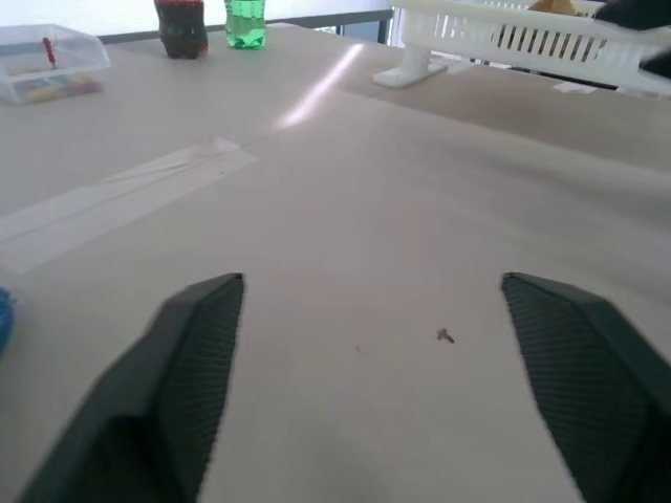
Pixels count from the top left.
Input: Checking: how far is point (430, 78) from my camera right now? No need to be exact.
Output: 55 centimeters
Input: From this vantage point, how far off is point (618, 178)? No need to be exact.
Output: 33 centimeters
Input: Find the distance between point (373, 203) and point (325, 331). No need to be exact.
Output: 12 centimeters
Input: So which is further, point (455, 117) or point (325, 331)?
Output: point (455, 117)
